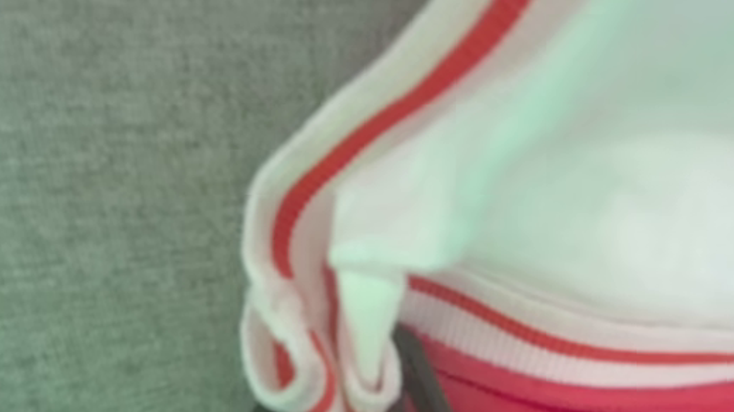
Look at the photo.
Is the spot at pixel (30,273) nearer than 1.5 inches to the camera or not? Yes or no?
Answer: no
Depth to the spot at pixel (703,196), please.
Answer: 3.5 inches
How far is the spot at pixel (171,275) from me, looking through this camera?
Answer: 3.3 inches
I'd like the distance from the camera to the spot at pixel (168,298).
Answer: 3.4 inches
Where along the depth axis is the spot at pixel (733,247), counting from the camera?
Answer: 3.6 inches
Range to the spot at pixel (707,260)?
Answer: 3.6 inches
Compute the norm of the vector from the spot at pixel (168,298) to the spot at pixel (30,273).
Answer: 0.6 inches
